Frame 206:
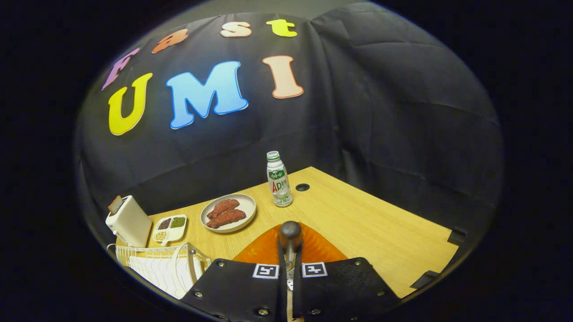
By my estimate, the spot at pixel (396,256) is 16.1 cm from the camera.
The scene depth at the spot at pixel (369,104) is 59.7 cm.
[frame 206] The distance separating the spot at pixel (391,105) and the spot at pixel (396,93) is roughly 7.0 cm.
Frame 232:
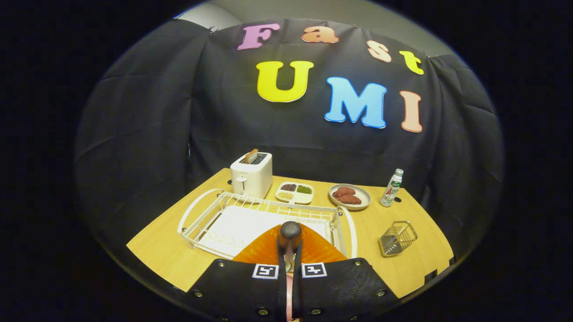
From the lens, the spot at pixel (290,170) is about 83.8 cm away.
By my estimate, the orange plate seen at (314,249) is 8.9 cm from the camera.
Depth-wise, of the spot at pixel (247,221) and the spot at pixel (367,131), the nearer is the spot at pixel (247,221).
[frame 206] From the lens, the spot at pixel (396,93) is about 44.7 cm away.
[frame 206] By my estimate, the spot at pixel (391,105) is 49.3 cm from the camera.
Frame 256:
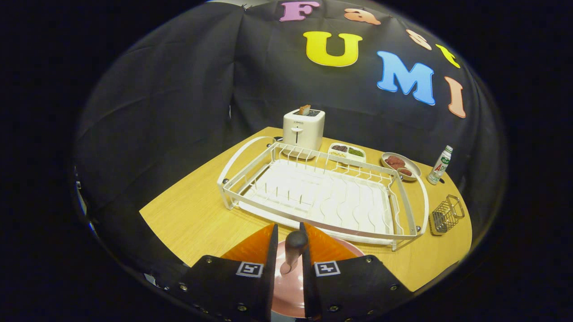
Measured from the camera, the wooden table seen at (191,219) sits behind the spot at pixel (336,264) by 18.6 cm.
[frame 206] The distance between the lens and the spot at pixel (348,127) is 77.2 cm.
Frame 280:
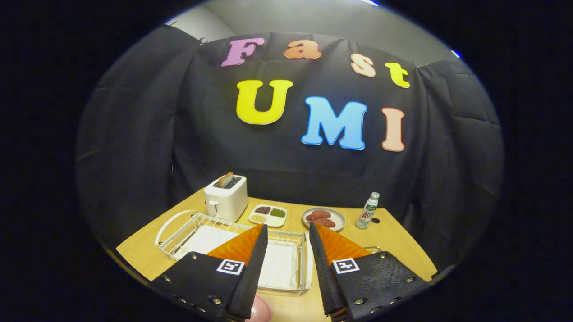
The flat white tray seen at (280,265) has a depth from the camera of 32.2 cm.
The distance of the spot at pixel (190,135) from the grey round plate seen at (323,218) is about 95.3 cm.
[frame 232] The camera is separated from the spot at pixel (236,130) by 81.7 cm.
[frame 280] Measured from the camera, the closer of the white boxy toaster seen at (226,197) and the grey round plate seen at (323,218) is the white boxy toaster.
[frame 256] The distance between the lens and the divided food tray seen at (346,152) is 56.3 cm.
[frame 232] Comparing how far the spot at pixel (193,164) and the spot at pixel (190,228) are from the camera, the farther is the spot at pixel (193,164).
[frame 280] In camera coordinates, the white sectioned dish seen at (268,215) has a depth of 59.4 cm.
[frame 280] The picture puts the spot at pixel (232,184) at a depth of 56.8 cm.
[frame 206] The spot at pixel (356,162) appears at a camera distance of 80.0 cm.
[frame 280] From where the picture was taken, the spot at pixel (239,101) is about 75.4 cm away.
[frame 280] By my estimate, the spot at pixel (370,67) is 65.1 cm from the camera.
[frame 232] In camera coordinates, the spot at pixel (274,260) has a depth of 7.6 cm.
